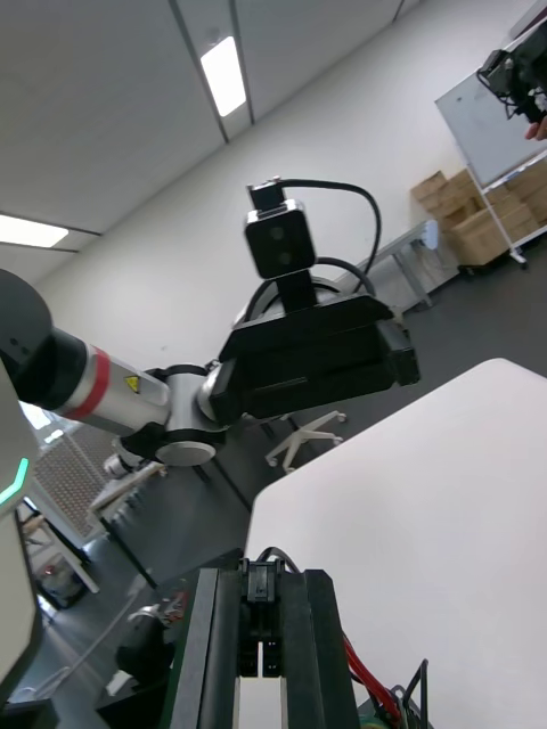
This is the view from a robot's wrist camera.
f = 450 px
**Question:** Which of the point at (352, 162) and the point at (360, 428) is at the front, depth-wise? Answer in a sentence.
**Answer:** In this photo, of the point at (352, 162) and the point at (360, 428), the one closer to the camera is the point at (360, 428).

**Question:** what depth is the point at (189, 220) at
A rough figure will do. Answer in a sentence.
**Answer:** The depth of the point at (189, 220) is 476 cm.

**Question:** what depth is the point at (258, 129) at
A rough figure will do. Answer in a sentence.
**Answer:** From the viewpoint of this photo, the point at (258, 129) is 460 cm away.

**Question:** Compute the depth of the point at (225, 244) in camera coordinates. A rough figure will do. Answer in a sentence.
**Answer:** The z-distance from the camera to the point at (225, 244) is 476 cm.

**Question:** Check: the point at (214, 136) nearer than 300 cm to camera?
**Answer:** No.

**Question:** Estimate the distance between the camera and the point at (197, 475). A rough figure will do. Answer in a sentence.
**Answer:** From the lens, the point at (197, 475) is about 432 cm away.

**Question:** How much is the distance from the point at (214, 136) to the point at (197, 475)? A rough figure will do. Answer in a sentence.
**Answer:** The Euclidean distance from the point at (214, 136) to the point at (197, 475) measures 333 cm.

